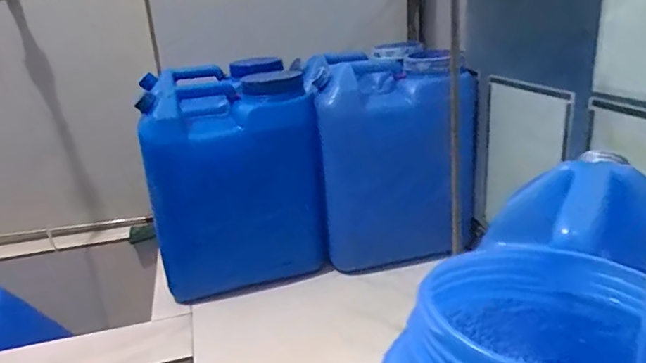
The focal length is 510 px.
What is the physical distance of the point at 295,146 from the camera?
104.6cm

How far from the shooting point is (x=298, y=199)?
1137mm

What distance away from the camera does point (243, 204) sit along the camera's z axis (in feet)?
3.684

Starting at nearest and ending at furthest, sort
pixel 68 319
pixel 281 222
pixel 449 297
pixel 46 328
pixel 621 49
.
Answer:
pixel 449 297 → pixel 621 49 → pixel 46 328 → pixel 281 222 → pixel 68 319

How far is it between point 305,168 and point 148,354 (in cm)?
47.0

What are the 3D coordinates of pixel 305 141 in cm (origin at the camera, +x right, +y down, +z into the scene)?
(-3.7, -8.3, 104.0)

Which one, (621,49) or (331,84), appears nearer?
(621,49)

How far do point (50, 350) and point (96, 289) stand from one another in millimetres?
428

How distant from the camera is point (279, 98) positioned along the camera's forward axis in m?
0.970

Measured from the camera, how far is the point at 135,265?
52.32 inches

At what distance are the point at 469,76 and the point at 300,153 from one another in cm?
37.7

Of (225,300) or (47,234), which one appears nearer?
(225,300)

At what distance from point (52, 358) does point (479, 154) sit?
2.947 ft

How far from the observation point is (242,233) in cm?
117.0

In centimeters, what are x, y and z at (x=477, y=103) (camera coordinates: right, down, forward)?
(30.8, -15.6, 101.7)

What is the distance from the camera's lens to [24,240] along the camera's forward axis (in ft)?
4.340

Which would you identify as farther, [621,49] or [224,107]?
[224,107]

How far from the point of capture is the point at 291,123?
100.7cm

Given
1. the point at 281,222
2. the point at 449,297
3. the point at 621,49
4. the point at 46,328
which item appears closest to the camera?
the point at 449,297

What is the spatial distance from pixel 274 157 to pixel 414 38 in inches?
18.24

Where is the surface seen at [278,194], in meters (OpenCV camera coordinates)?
(-0.098, 0.029, 1.122)

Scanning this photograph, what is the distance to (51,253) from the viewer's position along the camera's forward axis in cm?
130.4

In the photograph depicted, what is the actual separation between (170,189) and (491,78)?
685mm
